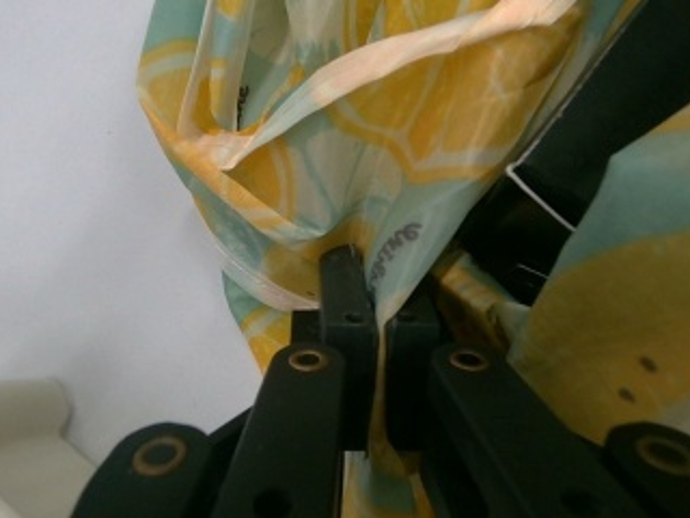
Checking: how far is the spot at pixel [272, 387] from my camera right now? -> 6.6 cm
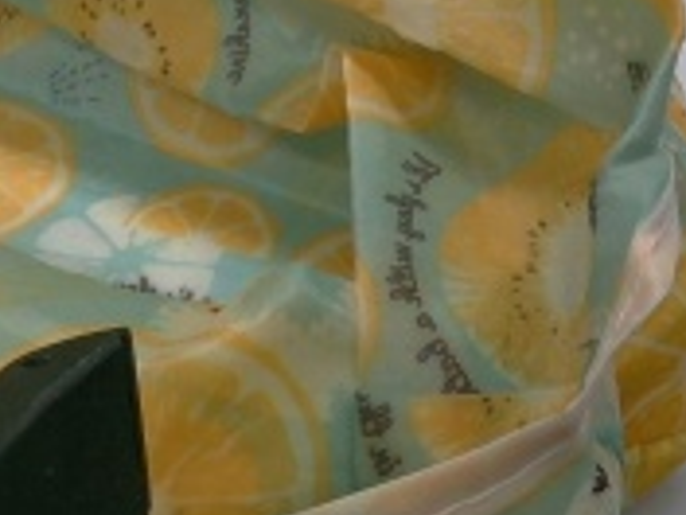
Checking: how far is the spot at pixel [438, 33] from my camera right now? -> 13.6 cm
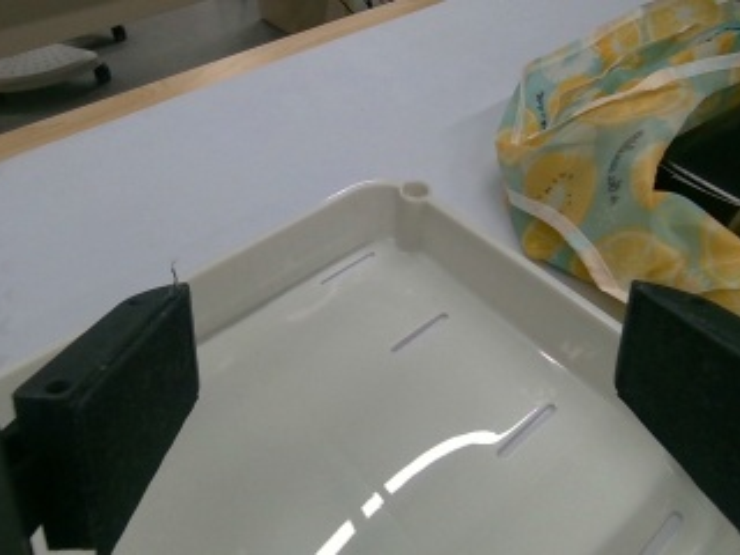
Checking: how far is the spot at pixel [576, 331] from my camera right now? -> 21.2 cm
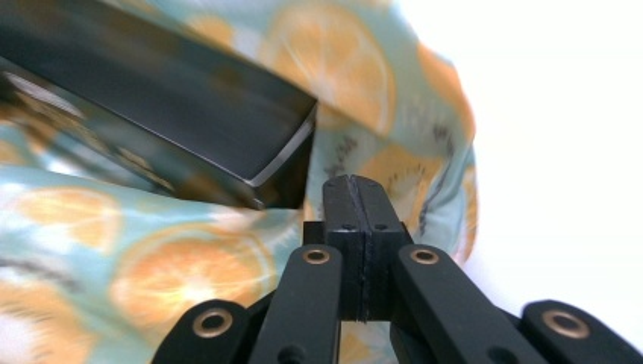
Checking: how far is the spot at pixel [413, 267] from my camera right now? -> 6.6 cm
